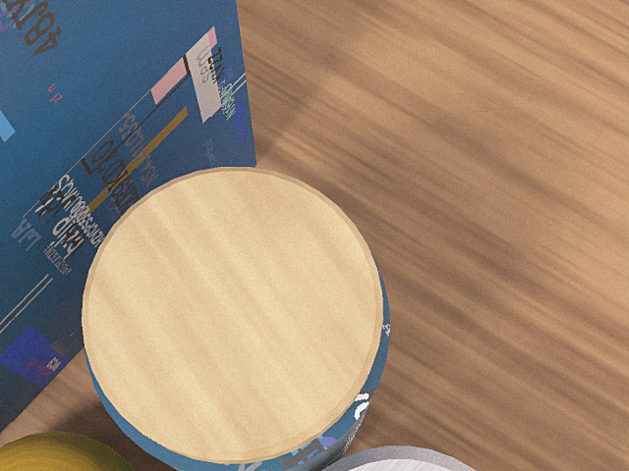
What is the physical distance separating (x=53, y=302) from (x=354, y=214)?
132 millimetres

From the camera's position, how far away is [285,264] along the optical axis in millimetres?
257

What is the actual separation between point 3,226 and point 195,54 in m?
0.074

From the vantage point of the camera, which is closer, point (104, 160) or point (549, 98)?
point (104, 160)

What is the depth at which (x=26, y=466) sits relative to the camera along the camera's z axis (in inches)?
13.11

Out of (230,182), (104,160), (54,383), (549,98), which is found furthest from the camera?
(549,98)

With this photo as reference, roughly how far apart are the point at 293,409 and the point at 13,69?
101 millimetres

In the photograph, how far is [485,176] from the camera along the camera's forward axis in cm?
42.5

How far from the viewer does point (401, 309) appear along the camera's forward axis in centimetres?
40.9

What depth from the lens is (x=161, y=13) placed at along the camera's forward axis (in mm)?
265

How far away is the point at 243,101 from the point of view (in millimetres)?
360

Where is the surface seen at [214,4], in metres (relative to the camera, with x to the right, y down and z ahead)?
(-0.028, -0.064, 0.287)

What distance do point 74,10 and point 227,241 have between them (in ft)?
0.221

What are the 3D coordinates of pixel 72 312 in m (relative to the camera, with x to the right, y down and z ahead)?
(-0.086, 0.027, 0.365)

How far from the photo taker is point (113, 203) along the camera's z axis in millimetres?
327

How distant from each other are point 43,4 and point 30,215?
0.081m

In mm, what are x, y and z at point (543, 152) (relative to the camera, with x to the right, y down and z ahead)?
(95, -34, 429)

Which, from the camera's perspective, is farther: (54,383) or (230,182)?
(54,383)

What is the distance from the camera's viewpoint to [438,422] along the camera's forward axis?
39.6 cm

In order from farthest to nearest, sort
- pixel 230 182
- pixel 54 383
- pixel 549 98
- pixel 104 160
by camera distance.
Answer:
pixel 549 98 → pixel 54 383 → pixel 104 160 → pixel 230 182

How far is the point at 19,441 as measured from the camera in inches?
13.71
